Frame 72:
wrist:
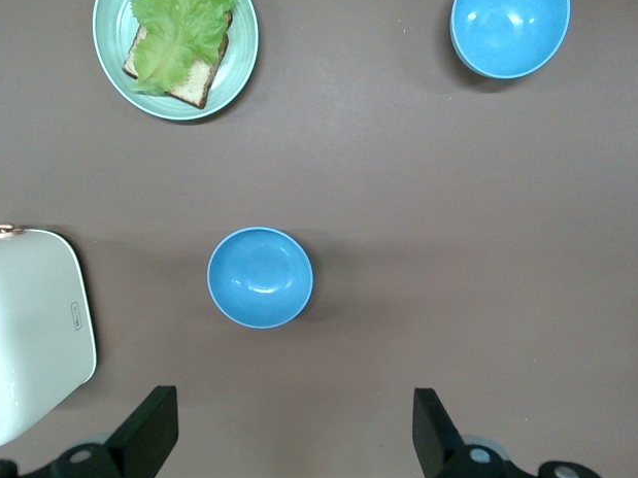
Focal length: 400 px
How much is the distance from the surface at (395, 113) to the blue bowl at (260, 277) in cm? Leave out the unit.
28.5
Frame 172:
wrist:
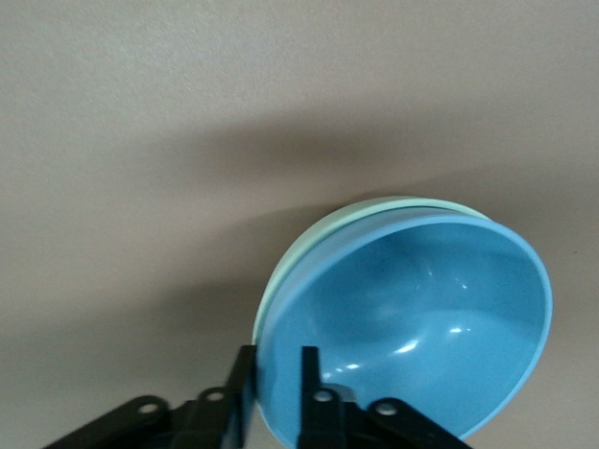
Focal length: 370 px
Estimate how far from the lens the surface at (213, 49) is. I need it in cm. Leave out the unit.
17.2
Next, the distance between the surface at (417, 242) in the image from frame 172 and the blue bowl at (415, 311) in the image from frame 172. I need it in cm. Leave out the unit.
4.3
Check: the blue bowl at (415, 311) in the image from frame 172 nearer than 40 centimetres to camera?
Yes.
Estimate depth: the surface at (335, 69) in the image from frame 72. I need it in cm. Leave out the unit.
50.9
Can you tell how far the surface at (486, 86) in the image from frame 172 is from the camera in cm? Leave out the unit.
19.2
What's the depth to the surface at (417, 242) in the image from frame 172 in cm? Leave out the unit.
20.4
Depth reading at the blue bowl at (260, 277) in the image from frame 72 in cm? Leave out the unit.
56.0
